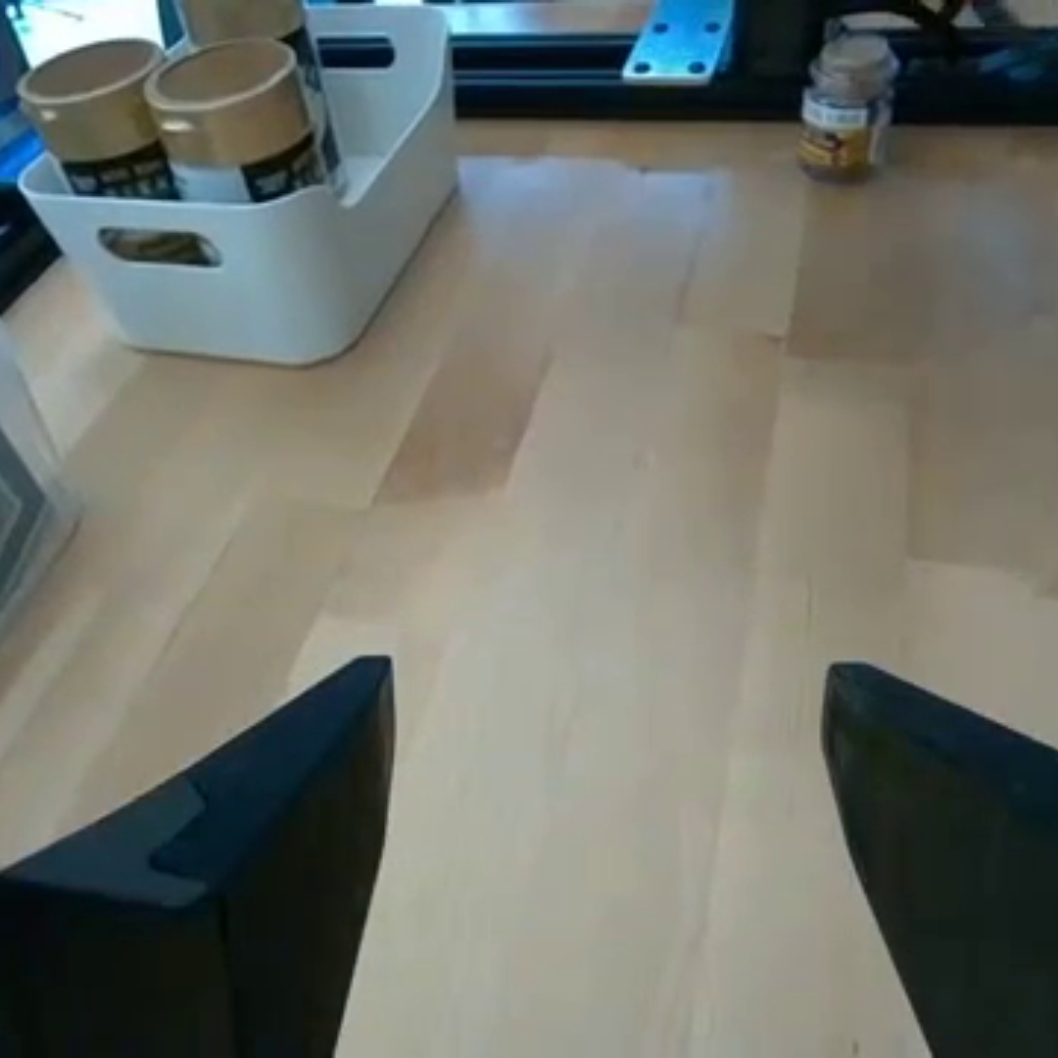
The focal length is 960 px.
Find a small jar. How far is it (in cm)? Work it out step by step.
Pixel: (841, 107)
Edge pixels: (804, 98), (892, 110)
Size in pixels = √((892 - 804)² + (110 - 98)²) = 89 px
Actual size ≈ 4.0 cm
Distance from the camera = focal length × actual size / size in pixels = 960 × 4.0 / 89 = 43.1 cm
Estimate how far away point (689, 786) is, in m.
0.27
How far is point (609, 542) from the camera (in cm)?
33.0
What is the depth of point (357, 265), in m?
0.41
